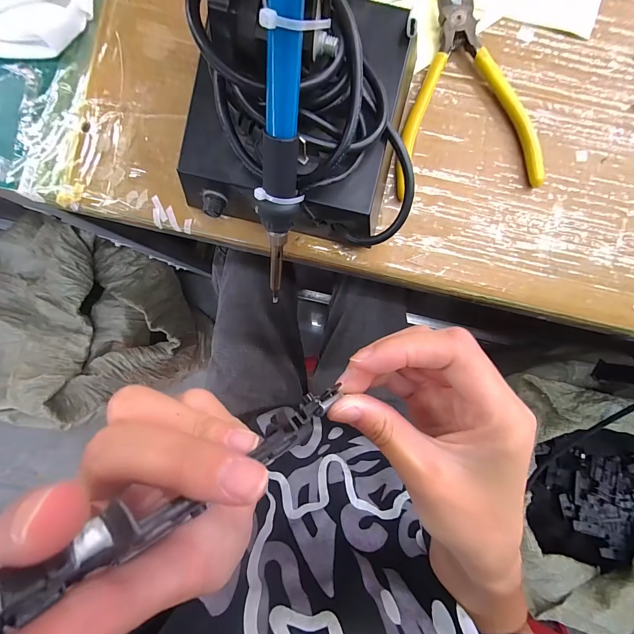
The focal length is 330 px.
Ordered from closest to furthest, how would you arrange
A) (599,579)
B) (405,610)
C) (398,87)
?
1. (398,87)
2. (405,610)
3. (599,579)

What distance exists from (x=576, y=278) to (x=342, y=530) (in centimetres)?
27.6

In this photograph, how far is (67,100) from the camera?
25.8 cm

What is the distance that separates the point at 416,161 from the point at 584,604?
0.709 metres

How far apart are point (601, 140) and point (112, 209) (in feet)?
1.227

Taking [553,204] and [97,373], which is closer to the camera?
[553,204]

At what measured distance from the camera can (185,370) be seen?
2.937 ft

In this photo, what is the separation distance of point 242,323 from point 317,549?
308 millimetres

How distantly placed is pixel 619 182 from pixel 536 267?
0.290 feet

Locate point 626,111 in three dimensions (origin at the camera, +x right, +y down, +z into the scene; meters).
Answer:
(0.234, -0.155, 0.253)

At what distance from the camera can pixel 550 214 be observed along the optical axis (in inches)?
9.91

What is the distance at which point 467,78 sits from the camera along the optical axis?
0.255 m

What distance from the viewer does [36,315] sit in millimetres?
764

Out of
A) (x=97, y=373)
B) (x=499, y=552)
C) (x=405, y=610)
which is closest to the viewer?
(x=499, y=552)

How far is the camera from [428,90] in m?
0.246

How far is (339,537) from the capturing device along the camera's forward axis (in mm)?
274

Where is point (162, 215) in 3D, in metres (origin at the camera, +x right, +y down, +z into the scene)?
(-0.118, -0.078, 0.256)

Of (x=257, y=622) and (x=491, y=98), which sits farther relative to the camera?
(x=491, y=98)

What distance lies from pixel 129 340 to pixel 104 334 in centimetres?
5.0

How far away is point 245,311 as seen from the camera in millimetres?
494

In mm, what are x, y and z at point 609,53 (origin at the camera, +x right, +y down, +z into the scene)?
(222, -200, 255)

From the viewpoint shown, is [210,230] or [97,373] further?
[97,373]

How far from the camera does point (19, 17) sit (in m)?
0.250
